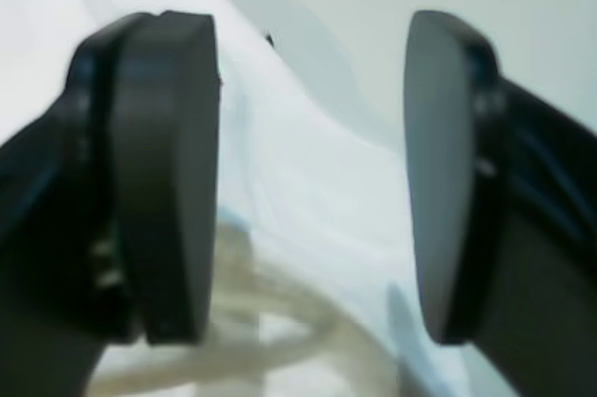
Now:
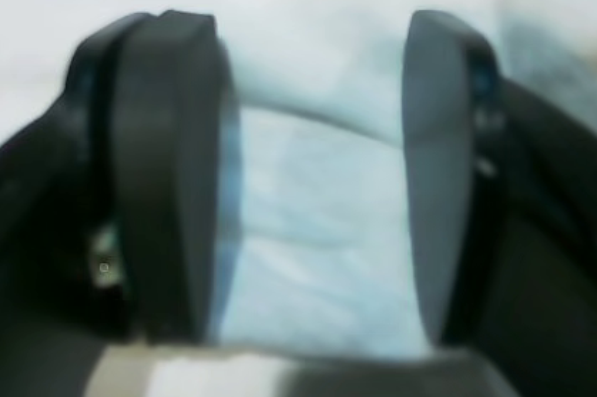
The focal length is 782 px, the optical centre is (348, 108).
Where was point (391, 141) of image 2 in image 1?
out of view
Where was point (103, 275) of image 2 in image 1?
on the gripper
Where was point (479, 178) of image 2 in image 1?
on the gripper
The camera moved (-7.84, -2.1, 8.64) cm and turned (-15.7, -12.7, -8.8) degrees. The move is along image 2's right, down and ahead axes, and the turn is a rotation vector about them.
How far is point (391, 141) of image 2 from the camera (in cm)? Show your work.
Same point in image 1: out of view, so can't triangulate
Estimated depth ≈ 12.4 cm
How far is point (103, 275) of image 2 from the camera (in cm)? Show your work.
Same point in image 1: it moves with the camera, so can't triangulate
Estimated depth ≈ 9.2 cm
